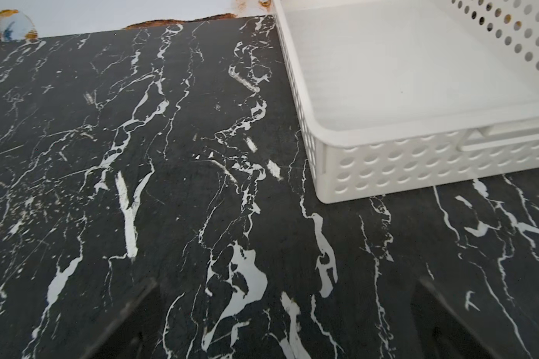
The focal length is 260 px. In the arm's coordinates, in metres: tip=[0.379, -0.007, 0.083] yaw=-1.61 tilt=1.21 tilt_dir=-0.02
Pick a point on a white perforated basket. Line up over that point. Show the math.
White perforated basket: at (464, 67)
Where the gripper would land: (295, 329)
Error right in the image ≈ 0.185 m
Error up in the image ≈ 0.218 m
Image right, in the arm's axes = (cos(yaw), sin(yaw)) = (cos(-1.61), sin(-1.61)) = (-0.039, -0.999)
Image up, in the arm's axes = (-sin(yaw), cos(yaw)) = (0.999, -0.039)
Move = error right * image right + error up * image up = 0.185 * (-0.039, -0.999) + 0.218 * (0.999, -0.039) = (0.211, -0.193) m
Target = tip + move = (0.379, -0.007) + (0.211, -0.193) = (0.590, -0.200) m
Distance to move = sqrt(0.211^2 + (-0.193)^2) = 0.286 m
Lined up before moving (within 0.02 m)? 0.286 >= 0.02, so no
